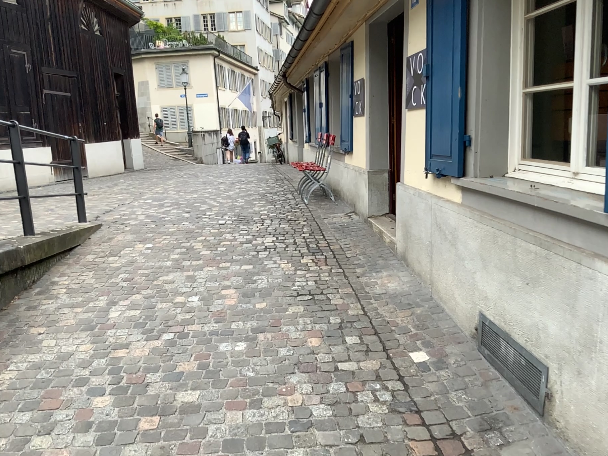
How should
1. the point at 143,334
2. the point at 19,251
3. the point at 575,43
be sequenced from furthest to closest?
the point at 19,251 → the point at 143,334 → the point at 575,43

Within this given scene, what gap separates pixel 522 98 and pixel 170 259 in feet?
10.5

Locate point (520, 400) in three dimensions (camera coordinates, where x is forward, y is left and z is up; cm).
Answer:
(241, -97, -77)

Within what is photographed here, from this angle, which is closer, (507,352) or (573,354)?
(573,354)

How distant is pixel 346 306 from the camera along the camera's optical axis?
3.61 m

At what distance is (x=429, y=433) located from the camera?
228 centimetres

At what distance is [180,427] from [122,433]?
25cm

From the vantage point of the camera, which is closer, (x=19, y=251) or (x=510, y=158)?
(x=510, y=158)

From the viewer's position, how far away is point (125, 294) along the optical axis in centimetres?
395

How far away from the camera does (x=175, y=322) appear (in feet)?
11.3

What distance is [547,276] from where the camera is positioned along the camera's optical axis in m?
2.15

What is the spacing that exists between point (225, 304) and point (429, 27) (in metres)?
2.25

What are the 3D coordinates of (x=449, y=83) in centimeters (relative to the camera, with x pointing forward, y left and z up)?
(311, -84, 83)

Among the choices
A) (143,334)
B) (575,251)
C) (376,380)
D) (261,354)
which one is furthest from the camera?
(143,334)

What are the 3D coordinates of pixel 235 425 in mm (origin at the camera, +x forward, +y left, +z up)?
(2361, 301, -873)

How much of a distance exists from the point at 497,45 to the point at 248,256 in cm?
278

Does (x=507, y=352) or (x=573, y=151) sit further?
(x=507, y=352)

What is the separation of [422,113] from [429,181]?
1.67 ft

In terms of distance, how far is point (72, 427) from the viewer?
2.36 metres

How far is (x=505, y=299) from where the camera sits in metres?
2.54

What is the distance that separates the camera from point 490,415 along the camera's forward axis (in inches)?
92.8

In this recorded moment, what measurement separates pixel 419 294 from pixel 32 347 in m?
2.48

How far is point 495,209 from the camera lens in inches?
104
